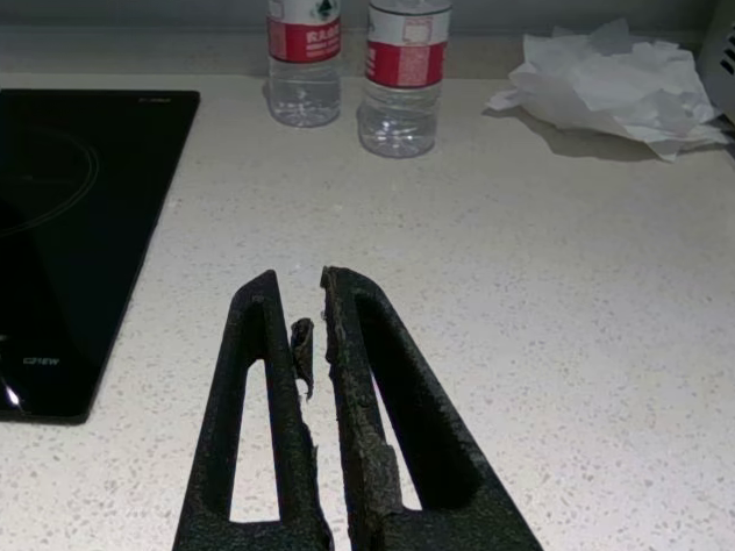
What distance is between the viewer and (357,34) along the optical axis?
76.6 centimetres

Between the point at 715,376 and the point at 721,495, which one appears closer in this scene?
the point at 721,495

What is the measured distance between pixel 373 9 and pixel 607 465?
378 millimetres

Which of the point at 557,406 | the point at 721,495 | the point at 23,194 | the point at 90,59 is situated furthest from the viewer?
the point at 90,59

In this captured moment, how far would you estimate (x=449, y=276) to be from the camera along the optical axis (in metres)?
0.508

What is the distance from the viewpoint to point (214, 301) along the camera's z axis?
1.545 ft

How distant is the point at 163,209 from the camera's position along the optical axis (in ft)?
1.822

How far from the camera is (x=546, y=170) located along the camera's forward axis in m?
0.634

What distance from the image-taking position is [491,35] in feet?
2.560

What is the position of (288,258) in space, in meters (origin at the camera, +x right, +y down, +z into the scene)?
(-0.057, -0.011, 0.513)

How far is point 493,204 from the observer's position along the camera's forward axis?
0.586 metres

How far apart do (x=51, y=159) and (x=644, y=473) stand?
49.5 cm

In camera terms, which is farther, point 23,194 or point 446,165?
point 446,165

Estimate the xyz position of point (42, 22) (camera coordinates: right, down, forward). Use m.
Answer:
(-0.339, -0.264, 0.745)

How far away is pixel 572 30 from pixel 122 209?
0.486 meters

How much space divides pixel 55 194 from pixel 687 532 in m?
0.474

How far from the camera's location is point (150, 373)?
0.414 metres

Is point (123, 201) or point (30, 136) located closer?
point (123, 201)

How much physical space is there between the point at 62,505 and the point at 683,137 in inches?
21.88

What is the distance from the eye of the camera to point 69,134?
2.083 feet

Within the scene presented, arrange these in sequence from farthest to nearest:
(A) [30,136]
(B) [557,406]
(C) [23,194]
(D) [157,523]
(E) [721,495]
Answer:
(A) [30,136] → (C) [23,194] → (B) [557,406] → (E) [721,495] → (D) [157,523]

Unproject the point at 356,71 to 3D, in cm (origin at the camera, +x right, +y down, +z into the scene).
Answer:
(-1.6, -20.2, 76.0)

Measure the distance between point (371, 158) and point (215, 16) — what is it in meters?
0.254
